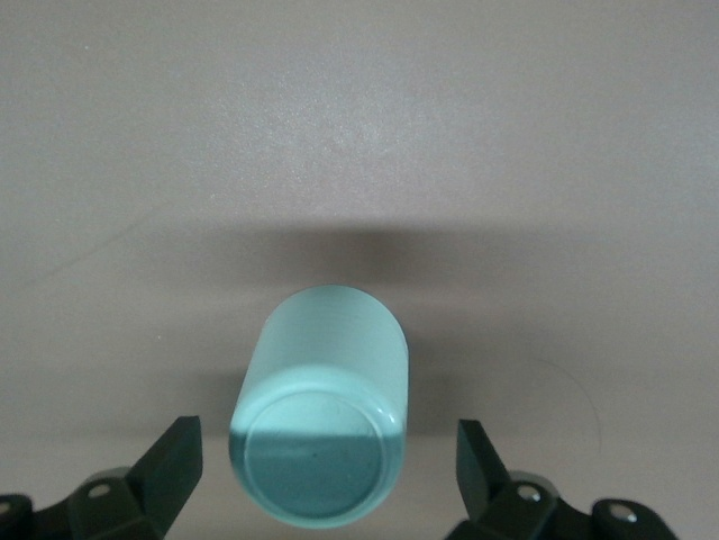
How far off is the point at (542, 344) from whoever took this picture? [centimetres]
It's roughly 21.2 centimetres from the lens.

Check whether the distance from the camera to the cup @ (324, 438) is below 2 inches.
No

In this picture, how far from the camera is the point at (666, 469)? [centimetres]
It's about 22.4 centimetres away.

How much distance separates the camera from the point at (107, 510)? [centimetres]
Approximately 9.9 centimetres.

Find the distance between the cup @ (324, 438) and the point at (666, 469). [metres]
Around 0.198 metres, point to point.

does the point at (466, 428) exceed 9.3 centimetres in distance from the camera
Yes

